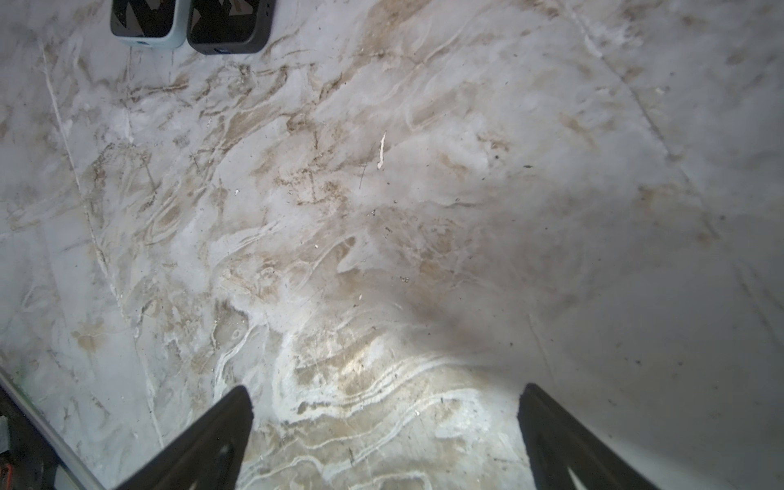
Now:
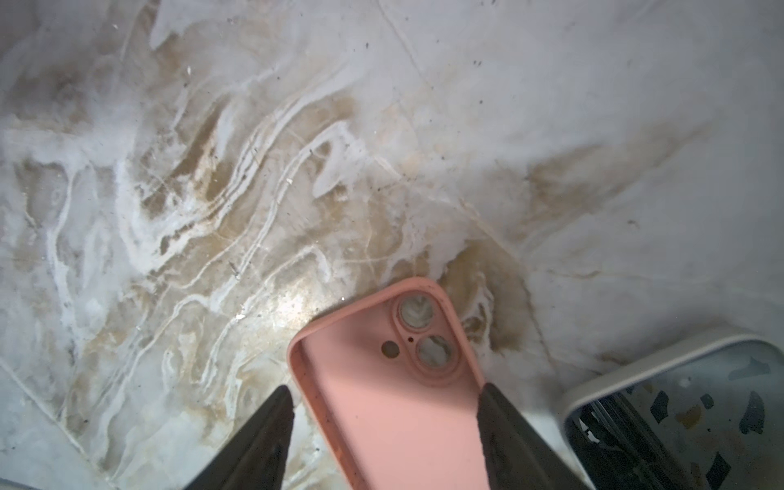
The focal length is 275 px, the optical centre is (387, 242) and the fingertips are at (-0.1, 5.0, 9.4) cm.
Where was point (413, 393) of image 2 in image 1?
out of view
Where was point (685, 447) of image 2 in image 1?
out of view
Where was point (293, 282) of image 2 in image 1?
out of view
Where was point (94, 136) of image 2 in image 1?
[276, 308]
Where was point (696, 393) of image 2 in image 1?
out of view
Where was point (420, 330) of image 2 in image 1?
out of view
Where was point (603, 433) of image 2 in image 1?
out of view
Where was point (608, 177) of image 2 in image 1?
out of view
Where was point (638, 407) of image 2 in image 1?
out of view
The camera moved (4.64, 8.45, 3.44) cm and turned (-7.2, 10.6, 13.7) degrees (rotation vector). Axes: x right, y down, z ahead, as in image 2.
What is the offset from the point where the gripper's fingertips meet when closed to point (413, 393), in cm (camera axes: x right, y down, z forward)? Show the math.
Match in image 1: out of view, so can't triangulate
Estimated depth ~ 11.7 cm
Right of the camera ~ 1.1 cm
Down from the camera ~ 6.0 cm
From the fingertips = (right, down, depth) - fingertips = (1.1, 6.0, 11.7) - (-0.1, 5.0, 9.4) = (1.2, 1.0, 2.3) cm
Between the fingers? no
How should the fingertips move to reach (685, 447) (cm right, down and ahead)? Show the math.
Match in image 1: out of view, so can't triangulate
Estimated depth ~ 9.5 cm
Right of the camera ~ 10.4 cm
Down from the camera ~ 6.7 cm
From the fingertips = (right, down, depth) - fingertips = (10.4, 6.7, 9.5) - (-0.1, 5.0, 9.4) = (10.5, 1.7, 0.1) cm
Between the fingers? no
